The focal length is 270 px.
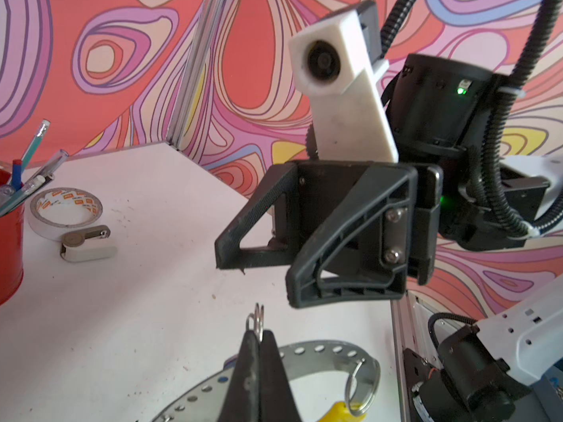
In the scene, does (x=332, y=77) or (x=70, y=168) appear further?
(x=70, y=168)

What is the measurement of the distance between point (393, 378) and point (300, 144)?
0.496 meters

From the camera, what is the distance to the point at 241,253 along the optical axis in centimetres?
14.3

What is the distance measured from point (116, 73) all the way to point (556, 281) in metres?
0.788

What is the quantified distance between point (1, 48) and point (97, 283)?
1.158ft

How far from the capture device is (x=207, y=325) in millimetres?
375

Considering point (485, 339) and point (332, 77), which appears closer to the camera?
point (332, 77)

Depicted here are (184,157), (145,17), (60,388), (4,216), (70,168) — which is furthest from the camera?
(184,157)

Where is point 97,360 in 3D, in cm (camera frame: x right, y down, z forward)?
(-19.9, 15.1, 27.8)

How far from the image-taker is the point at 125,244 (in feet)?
1.332

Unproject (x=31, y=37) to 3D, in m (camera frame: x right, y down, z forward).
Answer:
(-0.388, -0.252, 0.364)

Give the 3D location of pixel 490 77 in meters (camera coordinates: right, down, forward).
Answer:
(0.123, -0.075, 0.167)

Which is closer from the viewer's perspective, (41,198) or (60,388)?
(60,388)

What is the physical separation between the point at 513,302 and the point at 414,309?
8.49 inches

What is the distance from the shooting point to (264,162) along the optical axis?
2.443 feet

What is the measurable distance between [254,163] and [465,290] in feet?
1.987

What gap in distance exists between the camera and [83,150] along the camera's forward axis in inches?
21.28

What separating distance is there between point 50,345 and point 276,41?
26.80 inches

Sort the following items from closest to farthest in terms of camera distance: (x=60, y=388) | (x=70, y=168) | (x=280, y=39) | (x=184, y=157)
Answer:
1. (x=60, y=388)
2. (x=70, y=168)
3. (x=280, y=39)
4. (x=184, y=157)

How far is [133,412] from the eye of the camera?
0.864 feet

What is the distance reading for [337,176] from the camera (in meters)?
0.162

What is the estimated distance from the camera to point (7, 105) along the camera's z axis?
380 millimetres

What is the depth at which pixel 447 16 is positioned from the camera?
1.742ft
